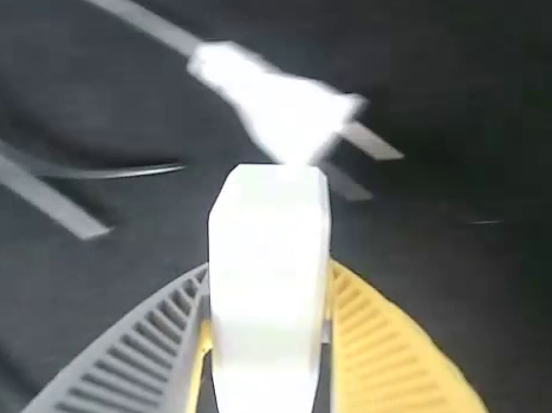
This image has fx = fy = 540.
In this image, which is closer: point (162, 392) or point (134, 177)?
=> Point (162, 392), it seems.
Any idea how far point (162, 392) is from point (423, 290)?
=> Just about 8.7 cm.
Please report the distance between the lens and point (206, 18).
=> It's 14.6 cm away.
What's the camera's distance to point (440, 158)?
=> Approximately 14.3 cm.
